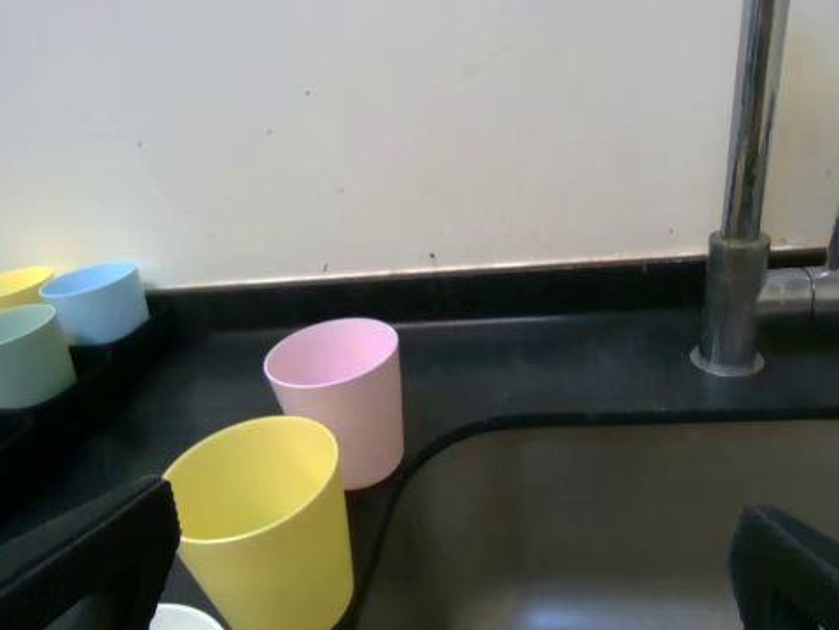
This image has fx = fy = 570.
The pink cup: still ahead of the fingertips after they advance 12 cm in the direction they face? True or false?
true
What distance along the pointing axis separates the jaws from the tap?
~26.4 cm
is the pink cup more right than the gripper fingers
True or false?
false
